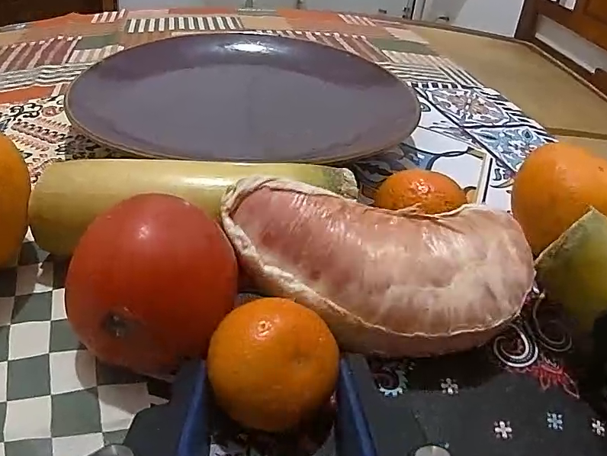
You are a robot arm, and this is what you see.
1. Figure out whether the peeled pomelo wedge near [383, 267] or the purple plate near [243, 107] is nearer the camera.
It's the peeled pomelo wedge.
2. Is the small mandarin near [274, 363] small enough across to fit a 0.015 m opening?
no
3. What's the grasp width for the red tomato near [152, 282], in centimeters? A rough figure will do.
It's about 4 cm across.
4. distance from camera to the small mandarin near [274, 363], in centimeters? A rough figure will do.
It's roughly 11 cm from the lens.
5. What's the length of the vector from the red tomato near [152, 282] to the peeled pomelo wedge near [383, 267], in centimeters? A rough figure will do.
~6 cm
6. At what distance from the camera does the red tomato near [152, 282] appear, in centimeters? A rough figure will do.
Roughly 11 cm from the viewpoint.
